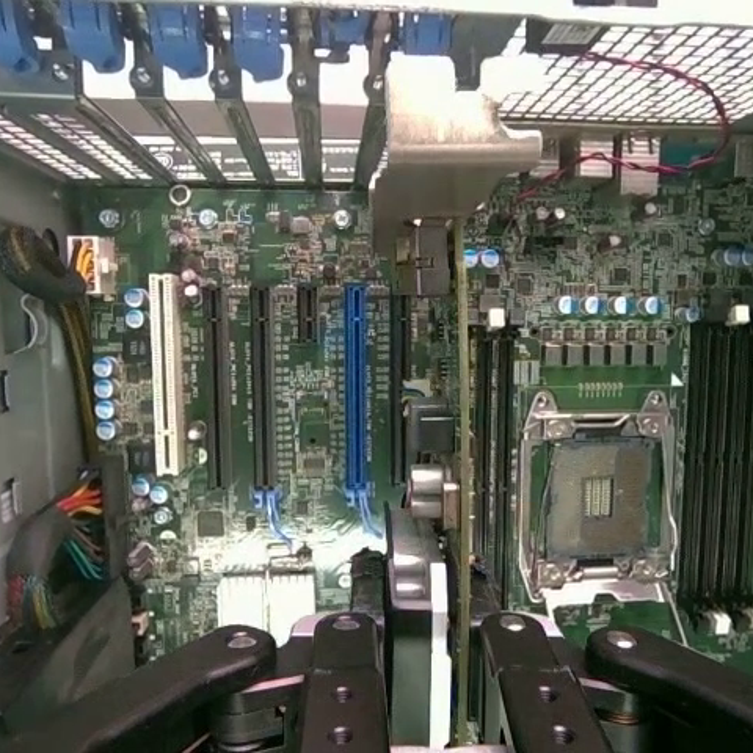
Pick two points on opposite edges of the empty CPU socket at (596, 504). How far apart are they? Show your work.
Physical size: about 8.3 cm
Opposite edges: (596, 413), (596, 589)
Size in pixels = 589 - 413 = 176 px
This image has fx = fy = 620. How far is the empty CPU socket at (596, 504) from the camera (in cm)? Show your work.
Depth = focal length * physical size / size in pixels = 620 * 8.3 / 176 = 29.2 cm
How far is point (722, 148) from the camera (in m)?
0.268
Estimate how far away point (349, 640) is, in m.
0.100
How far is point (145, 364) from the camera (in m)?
0.269
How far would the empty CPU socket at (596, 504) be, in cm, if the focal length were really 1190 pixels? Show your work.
Depth = focal length * physical size / size in pixels = 1190 * 8.3 / 176 = 56.1 cm
